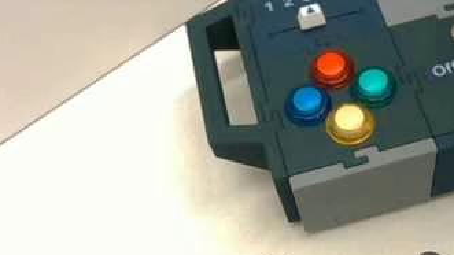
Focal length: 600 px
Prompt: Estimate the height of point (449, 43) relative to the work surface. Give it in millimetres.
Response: About 86 millimeters.

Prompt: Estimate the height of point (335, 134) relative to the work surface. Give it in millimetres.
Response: About 91 millimeters.

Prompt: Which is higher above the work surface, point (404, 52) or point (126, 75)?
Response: Point (404, 52).

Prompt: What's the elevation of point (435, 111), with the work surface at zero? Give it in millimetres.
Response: About 87 millimeters.

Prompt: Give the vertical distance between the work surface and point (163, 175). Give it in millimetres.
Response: About 0 millimeters.

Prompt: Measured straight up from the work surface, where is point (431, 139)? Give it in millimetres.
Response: About 86 millimeters.

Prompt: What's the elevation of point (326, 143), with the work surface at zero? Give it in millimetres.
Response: About 87 millimeters.

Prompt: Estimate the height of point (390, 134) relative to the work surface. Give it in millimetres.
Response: About 87 millimeters.

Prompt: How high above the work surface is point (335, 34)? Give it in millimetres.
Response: About 87 millimeters.

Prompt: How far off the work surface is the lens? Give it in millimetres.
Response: About 432 millimeters.

